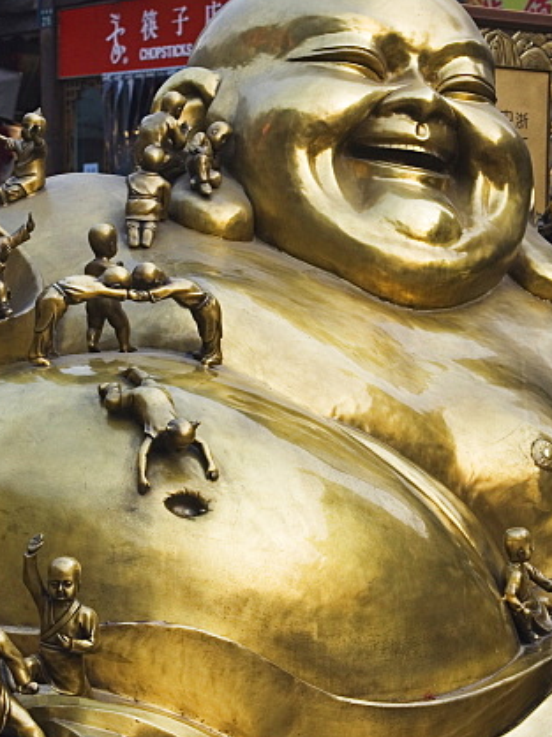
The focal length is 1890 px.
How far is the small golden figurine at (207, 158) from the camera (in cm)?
250.4
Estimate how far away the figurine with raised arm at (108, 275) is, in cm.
224.6
